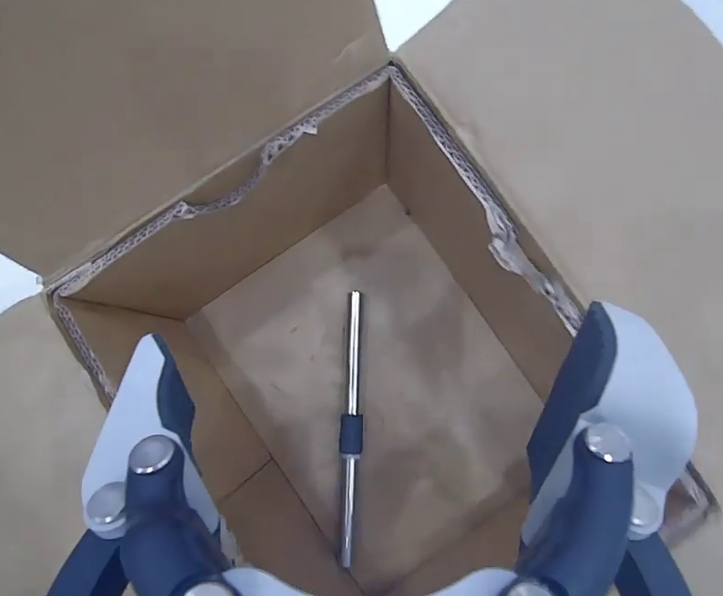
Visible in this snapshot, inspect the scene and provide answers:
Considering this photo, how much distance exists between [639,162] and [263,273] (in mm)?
300

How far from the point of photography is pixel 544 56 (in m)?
0.217

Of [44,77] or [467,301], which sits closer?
[44,77]

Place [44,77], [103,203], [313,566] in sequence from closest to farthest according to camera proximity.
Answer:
[44,77] < [103,203] < [313,566]

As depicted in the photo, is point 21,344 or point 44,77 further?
point 21,344

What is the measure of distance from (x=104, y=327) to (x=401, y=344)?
0.719ft

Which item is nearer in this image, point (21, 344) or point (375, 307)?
point (21, 344)

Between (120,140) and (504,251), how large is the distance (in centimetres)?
20.3

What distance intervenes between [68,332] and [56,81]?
0.431 ft

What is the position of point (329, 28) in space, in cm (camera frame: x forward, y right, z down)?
(21.7, -1.7, -13.3)

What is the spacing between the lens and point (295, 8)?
20.1 centimetres

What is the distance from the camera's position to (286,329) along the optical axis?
0.392 meters

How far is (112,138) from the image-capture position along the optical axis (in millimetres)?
210

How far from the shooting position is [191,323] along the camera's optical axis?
0.396 metres

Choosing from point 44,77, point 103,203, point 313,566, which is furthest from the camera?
point 313,566

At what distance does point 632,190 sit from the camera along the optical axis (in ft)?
0.695

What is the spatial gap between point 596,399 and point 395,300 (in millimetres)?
305

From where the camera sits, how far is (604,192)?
0.216 metres

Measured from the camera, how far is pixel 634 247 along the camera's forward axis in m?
0.214

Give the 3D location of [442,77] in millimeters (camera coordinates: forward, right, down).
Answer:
(237, 43, -120)

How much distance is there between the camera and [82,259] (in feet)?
0.826

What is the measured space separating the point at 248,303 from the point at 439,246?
17.4cm

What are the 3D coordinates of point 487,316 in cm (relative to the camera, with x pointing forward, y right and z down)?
(36.8, 10.4, 1.9)
